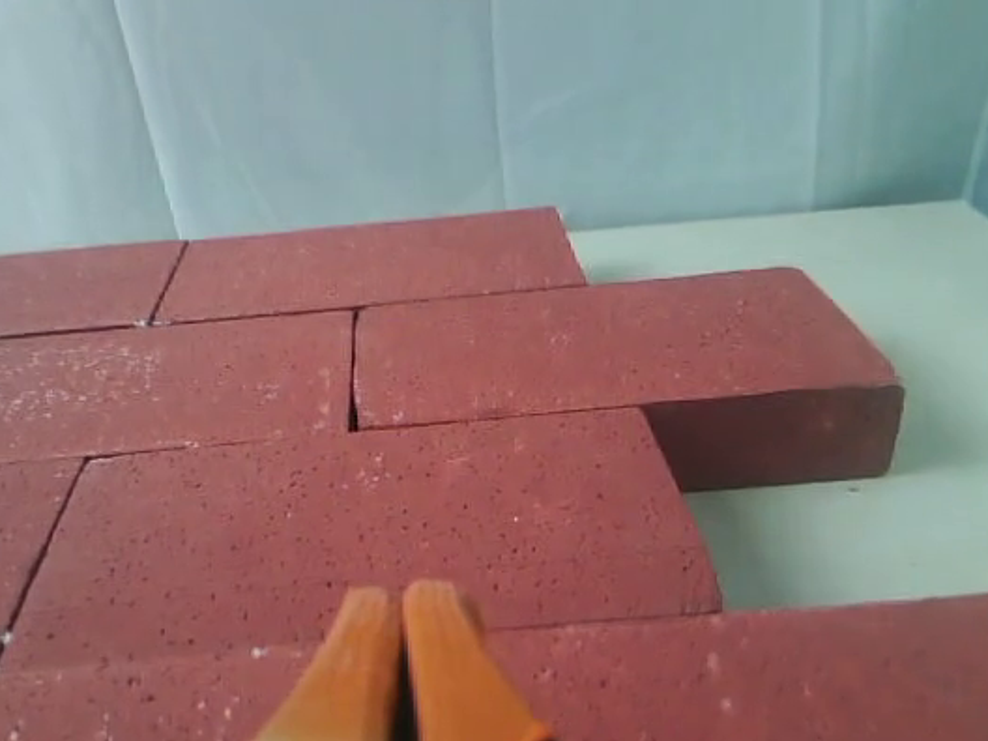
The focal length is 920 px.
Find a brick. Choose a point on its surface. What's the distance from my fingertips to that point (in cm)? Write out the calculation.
Where the fingertips would meet: at (405, 656), depth ~ 12.0 cm
Brick: at (760, 384), depth ~ 39.3 cm
Forward = object depth - fingertip depth = 39.3 - 12.0 = 27.3 cm
Right of the fingertips ~ 15.0 cm
Down from the fingertips ~ -4.3 cm
Distance = sqrt(forward**2 + right**2 + down**2) = sqrt(27.3**2 + 15.0**2 + (-4.3)**2) = 31.4 cm
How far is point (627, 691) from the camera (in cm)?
26.7
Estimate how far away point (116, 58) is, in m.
0.64
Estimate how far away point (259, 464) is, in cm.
37.6
